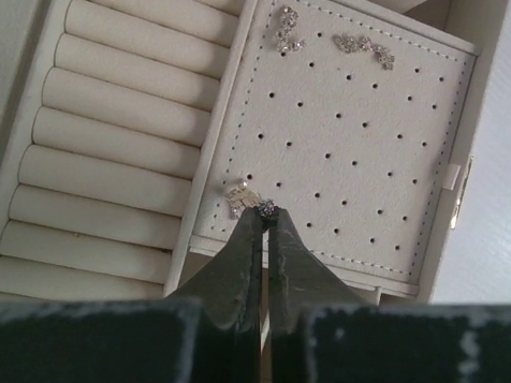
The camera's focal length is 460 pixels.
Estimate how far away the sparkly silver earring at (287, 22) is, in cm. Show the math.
True size ~ 1.8 cm
Edges: (285, 5), (291, 50)
Size in pixels = sqrt((291 - 285)**2 + (50 - 5)**2) = 45 px
Distance from the camera = focal length * true size / size in pixels = 460 * 1.8 / 45 = 18.4 cm
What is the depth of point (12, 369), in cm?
3.1
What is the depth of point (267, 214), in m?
0.137
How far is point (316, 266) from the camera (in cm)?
9.5
